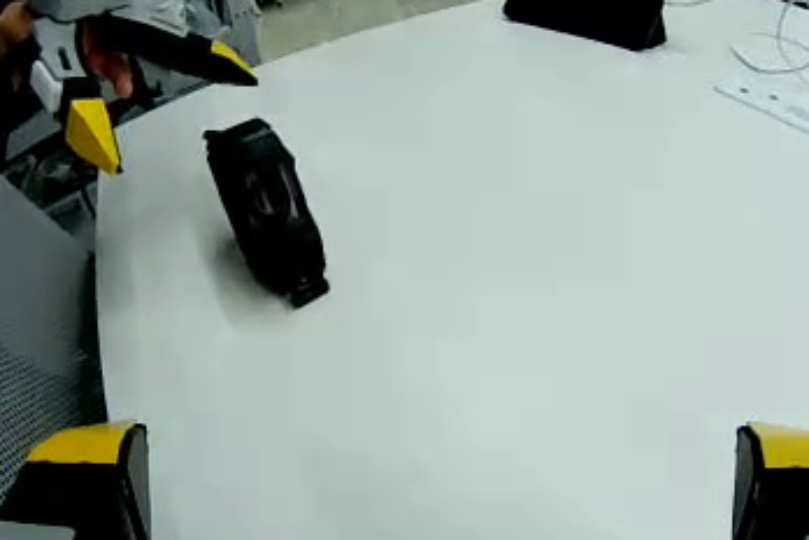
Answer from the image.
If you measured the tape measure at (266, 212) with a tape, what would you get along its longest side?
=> 11.1cm
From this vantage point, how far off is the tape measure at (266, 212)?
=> 26.0cm
